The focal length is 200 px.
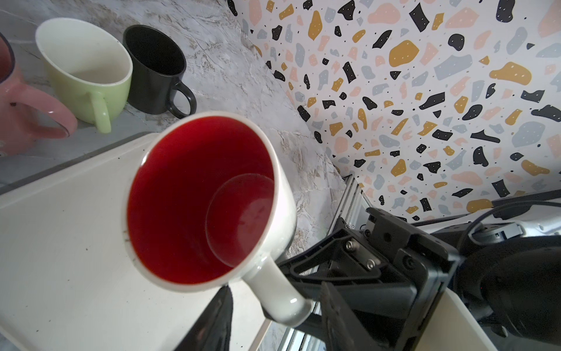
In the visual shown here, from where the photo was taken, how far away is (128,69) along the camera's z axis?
256mm

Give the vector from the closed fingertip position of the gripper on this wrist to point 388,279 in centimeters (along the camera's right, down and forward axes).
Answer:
(7.0, 0.4, 2.8)

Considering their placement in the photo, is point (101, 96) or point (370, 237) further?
point (101, 96)

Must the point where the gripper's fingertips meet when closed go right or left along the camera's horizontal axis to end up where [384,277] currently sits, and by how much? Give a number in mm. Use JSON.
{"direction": "right", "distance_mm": 68}

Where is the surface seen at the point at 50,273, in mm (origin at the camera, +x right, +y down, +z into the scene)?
(-263, 97, 228)

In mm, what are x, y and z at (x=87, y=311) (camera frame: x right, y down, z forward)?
(-230, 143, 237)

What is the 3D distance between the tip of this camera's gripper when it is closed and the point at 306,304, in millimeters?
22

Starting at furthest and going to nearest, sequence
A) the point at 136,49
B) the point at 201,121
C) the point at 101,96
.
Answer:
the point at 136,49 → the point at 101,96 → the point at 201,121

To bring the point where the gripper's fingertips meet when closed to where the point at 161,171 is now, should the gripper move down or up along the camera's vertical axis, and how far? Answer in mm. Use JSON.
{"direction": "up", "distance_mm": 58}

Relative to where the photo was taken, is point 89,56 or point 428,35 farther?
point 428,35

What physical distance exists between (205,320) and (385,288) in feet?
0.32

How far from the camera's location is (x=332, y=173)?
0.69 meters

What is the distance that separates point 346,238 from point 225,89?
459 mm

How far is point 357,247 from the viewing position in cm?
14.9

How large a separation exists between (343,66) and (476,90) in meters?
0.34

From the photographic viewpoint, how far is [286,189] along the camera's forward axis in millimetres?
96

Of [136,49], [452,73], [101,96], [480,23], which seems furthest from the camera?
[452,73]

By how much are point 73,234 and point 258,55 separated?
0.61 metres

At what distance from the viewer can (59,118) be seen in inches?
7.80

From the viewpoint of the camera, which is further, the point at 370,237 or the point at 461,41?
the point at 461,41

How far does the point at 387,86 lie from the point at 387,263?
612 mm

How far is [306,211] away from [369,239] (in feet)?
1.27

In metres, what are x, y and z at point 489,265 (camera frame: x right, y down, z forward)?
(0.163, 0.058, 0.151)

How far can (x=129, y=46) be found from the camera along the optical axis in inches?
11.15

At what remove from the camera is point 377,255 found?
136 mm

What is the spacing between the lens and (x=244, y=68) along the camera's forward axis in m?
0.56

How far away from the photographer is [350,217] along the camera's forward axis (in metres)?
0.67
